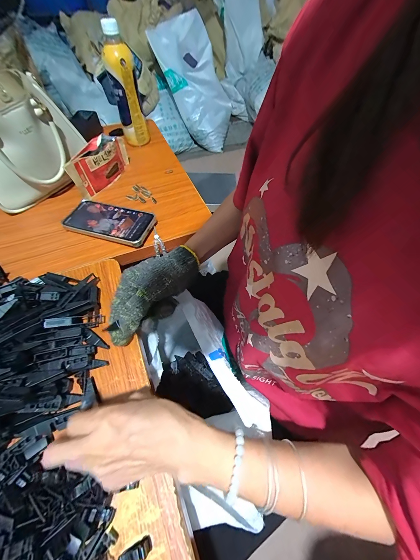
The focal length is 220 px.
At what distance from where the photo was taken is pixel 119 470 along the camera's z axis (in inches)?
7.27

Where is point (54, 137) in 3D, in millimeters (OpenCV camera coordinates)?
(-291, -266, 407)

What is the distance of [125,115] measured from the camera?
52.6 cm

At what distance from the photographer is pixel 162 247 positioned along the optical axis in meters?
0.41

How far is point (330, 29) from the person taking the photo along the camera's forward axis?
0.14m

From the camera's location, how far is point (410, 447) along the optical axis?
157mm

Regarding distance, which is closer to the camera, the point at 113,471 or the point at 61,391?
the point at 113,471

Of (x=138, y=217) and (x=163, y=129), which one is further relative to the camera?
(x=163, y=129)

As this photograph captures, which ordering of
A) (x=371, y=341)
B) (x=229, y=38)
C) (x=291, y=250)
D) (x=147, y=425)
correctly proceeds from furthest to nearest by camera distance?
1. (x=229, y=38)
2. (x=147, y=425)
3. (x=291, y=250)
4. (x=371, y=341)

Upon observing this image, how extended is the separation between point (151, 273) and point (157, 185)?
306 millimetres

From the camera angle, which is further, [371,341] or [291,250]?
[291,250]

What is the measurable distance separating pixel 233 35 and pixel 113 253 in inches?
86.22

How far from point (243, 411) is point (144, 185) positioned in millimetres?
481

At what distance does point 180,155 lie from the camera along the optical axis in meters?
1.58

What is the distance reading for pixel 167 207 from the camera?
462 millimetres

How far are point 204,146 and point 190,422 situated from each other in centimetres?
182.8

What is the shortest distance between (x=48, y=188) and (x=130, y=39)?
140.2 centimetres

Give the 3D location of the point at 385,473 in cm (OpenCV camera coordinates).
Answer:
(14.0, 15.4, 17.3)

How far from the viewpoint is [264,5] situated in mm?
1610

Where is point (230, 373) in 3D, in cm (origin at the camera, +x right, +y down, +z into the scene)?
(2.7, 12.3, 28.5)

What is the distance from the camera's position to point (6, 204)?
414 millimetres

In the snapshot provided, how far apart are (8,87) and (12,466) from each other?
61.2 centimetres

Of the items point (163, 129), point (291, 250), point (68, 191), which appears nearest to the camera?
point (291, 250)
